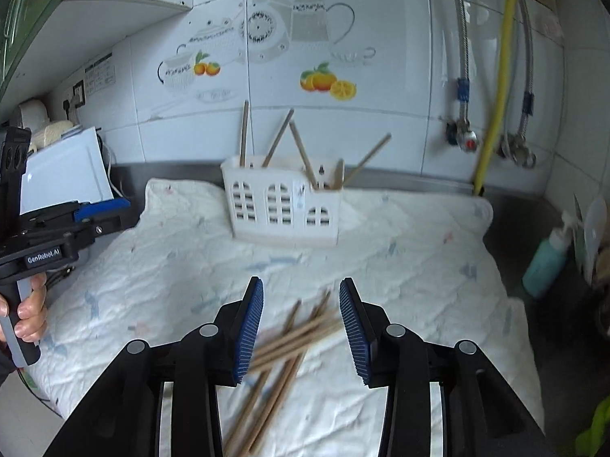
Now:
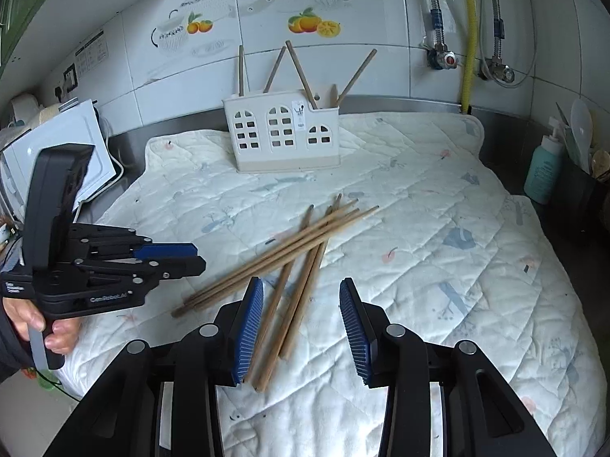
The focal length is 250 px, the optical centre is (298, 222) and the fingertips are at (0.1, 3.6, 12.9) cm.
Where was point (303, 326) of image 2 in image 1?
[272, 429]
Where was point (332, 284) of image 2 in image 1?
[302, 394]
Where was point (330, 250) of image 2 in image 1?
[309, 358]
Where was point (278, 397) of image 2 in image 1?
out of view
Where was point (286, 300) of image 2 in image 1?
[261, 402]
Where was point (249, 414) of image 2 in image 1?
out of view
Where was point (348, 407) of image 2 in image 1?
out of view
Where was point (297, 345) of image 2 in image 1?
[265, 445]
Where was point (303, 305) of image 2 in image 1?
[275, 411]
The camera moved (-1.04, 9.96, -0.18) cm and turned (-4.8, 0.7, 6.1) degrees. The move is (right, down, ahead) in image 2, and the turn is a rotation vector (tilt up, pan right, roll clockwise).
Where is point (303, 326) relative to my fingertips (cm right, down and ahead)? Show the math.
In image 1: (272, 429)
Lens distortion: too large to triangulate
Depth by eye ~ 19.5 cm
Right of the camera ~ 0.4 cm
Down from the camera ~ 8.6 cm
Offset = (right, down, depth) - fingertips = (0.4, 8.6, 19.5) - (0.1, 3.6, 12.9) = (0.3, 5.0, 6.6) cm
Between the fingers? no
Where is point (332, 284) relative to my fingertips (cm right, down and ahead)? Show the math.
In image 1: (302, 394)
Lens distortion: too large to triangulate
Depth by eye ~ 22.7 cm
Right of the camera ~ 3.1 cm
Down from the camera ~ 5.9 cm
Offset = (right, down, depth) - fingertips = (3.1, 5.9, 22.7) - (0.1, 3.6, 12.9) = (3.0, 2.3, 9.8) cm
Between the fingers? no
